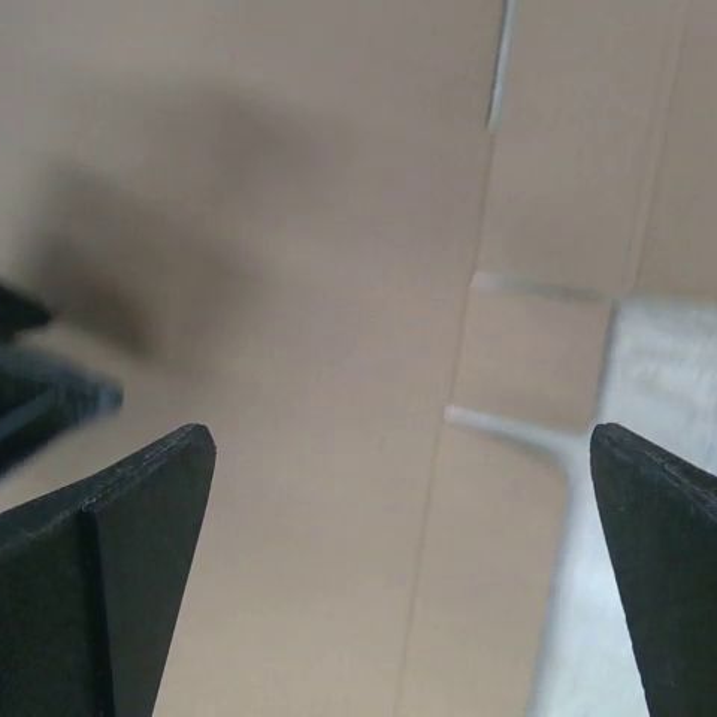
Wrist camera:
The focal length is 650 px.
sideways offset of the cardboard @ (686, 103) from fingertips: right: 110 mm
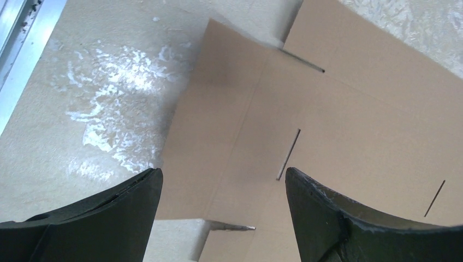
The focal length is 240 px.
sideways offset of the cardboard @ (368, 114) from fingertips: right: 161 mm
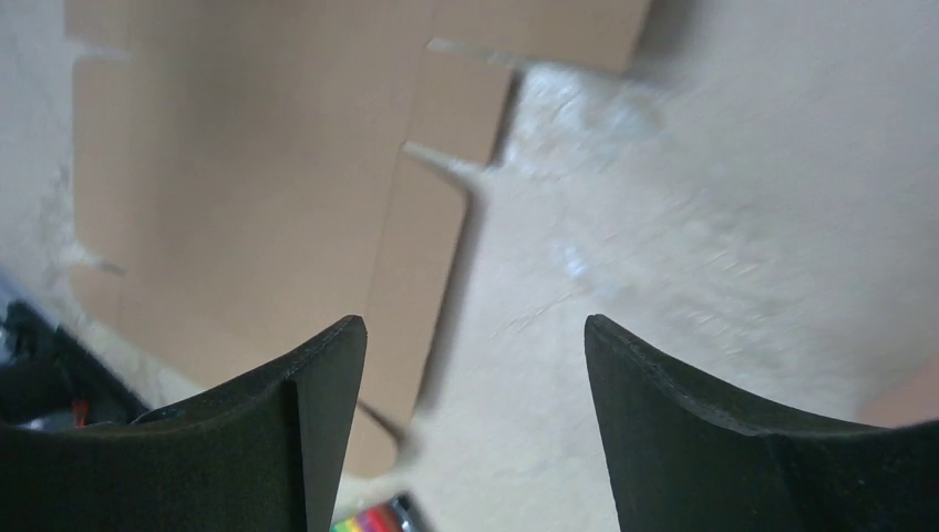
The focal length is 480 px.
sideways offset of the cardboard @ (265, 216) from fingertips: left: 153 mm
